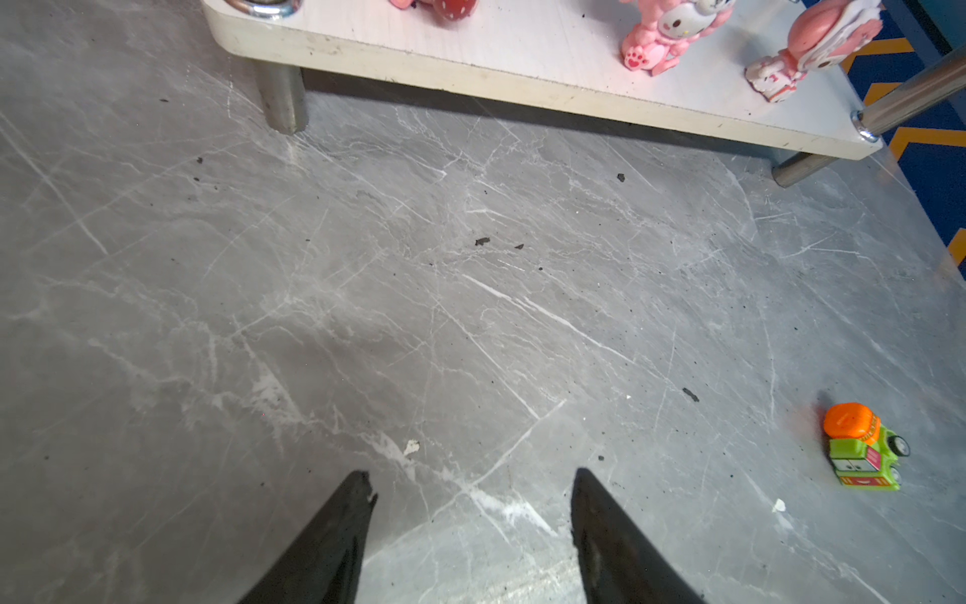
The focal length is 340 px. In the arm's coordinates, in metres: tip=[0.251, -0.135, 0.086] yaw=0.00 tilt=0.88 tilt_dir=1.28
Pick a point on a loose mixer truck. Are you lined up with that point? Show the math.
Loose mixer truck: at (862, 450)
Going straight down, the gripper lands at: (415, 469)
Offset right in the image ≈ 0.306 m
Offset up in the image ≈ 0.002 m
Image right, in the arm's axes = (cos(yaw), sin(yaw)) = (cos(0.00), sin(0.00)) = (1.000, 0.000)
Image up, in the arm's axes = (-sin(yaw), cos(yaw)) = (0.000, 1.000)
Move = offset right × image right + offset up × image up = 0.306 × (1.000, 0.000) + 0.002 × (0.000, 1.000) = (0.306, 0.002) m
New position = tip + move = (0.251, -0.135) + (0.306, 0.002) = (0.557, -0.133) m
Distance to move = √(0.306² + 0.002²) = 0.306 m
Lined up (within 0.02 m)? 0.306 ≥ 0.02, so no
